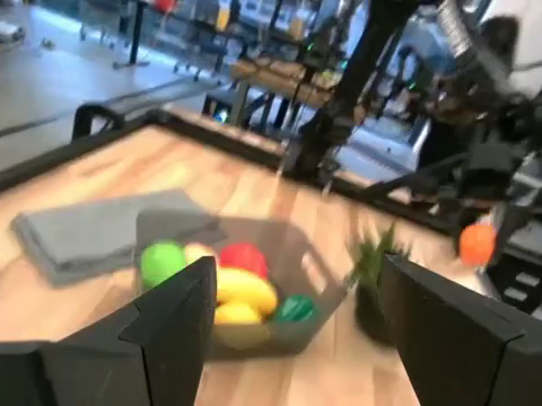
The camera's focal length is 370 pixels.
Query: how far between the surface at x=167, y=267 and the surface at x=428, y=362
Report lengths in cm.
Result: 27.5 cm or so.
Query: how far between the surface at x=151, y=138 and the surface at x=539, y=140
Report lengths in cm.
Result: 64.9 cm or so.
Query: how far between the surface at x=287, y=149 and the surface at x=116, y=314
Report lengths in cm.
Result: 78.7 cm or so.
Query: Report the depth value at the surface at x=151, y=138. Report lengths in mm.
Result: Its depth is about 750 mm.
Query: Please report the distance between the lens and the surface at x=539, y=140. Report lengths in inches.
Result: The depth is 17.9 in.
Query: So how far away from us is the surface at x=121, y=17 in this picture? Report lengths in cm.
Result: I'd say 447.4 cm.
